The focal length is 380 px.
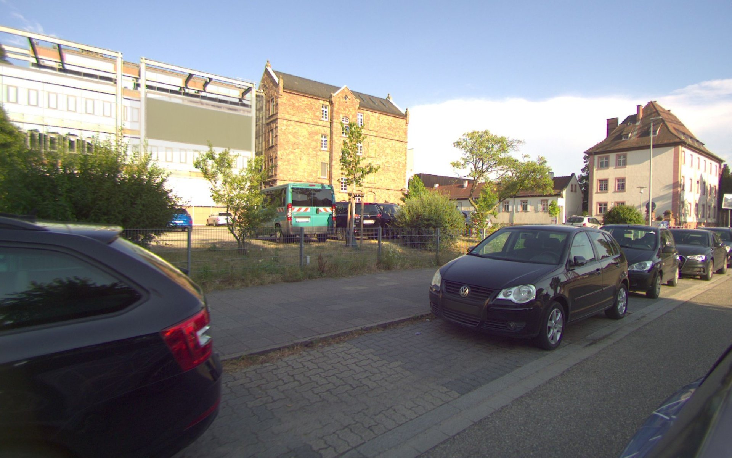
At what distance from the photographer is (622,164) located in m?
53.9

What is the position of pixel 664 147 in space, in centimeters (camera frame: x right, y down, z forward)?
(4014, -987, 5003)

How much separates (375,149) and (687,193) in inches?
1660

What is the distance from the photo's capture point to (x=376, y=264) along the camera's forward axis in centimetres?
1038

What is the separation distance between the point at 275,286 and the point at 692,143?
63.1 m

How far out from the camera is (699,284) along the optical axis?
9736mm

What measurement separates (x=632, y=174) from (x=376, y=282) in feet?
193

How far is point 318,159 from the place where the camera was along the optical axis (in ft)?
171

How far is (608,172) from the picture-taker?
55346 millimetres

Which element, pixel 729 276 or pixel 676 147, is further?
pixel 676 147

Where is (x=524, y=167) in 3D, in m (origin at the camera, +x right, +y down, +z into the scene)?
(6.84, -2.31, 15.89)

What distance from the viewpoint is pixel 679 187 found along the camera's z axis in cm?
4869

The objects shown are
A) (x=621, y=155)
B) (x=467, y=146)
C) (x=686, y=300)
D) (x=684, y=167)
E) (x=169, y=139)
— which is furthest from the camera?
(x=621, y=155)

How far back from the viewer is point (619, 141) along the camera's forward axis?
5456cm

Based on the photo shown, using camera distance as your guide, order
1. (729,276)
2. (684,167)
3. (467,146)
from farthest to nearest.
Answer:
1. (684,167)
2. (467,146)
3. (729,276)

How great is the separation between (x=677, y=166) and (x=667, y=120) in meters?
7.06

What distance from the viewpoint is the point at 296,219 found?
13.8 meters

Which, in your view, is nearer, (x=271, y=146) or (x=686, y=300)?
(x=686, y=300)

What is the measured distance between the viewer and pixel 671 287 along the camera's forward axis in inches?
359

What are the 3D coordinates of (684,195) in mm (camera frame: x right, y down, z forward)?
(41885, -3620, 49015)

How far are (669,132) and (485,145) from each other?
50.9m

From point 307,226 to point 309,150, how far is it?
43755mm

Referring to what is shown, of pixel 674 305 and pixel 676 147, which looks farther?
pixel 676 147
